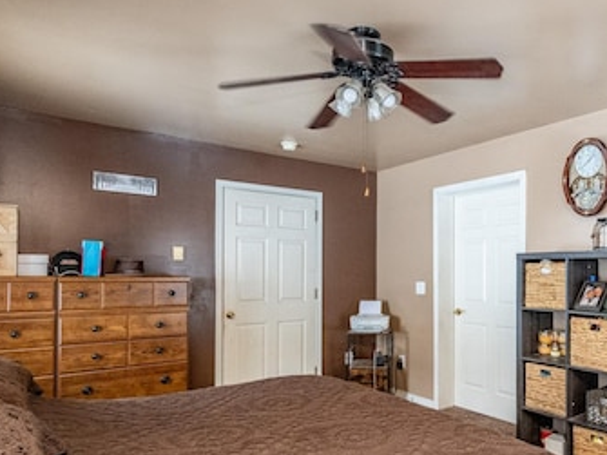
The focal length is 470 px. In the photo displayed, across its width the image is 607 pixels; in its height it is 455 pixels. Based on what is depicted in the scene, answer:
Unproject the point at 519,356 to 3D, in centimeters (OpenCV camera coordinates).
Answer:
(147, 87, 290)

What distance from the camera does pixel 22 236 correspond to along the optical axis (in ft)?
12.4

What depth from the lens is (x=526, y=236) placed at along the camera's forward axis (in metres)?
3.35

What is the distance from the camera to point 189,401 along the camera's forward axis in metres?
2.02

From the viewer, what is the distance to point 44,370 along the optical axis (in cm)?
323

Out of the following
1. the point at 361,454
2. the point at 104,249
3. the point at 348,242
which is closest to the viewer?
the point at 361,454

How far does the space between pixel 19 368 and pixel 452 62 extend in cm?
200

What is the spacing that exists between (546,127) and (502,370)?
2.05 m

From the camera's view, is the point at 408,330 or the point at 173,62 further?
the point at 408,330

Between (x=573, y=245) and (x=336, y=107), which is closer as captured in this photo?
(x=336, y=107)

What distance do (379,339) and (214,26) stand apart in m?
3.29

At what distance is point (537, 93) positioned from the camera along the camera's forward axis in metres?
2.71

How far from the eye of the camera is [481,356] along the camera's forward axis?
13.1ft

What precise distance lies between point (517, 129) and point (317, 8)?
204 cm

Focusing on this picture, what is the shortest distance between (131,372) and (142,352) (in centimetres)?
14

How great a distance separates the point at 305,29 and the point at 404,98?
1.76 feet

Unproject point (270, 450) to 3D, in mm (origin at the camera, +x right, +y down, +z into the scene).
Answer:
(-88, 677, 1417)

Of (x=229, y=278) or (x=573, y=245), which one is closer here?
(x=573, y=245)

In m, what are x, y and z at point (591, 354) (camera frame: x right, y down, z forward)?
(1.73, 0.76, 2.47)

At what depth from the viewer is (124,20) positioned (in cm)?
239

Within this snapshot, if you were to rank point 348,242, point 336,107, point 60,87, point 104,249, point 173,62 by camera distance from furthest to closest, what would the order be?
point 348,242 → point 104,249 → point 60,87 → point 173,62 → point 336,107

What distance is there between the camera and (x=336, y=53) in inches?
82.2

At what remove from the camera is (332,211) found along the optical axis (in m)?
4.88
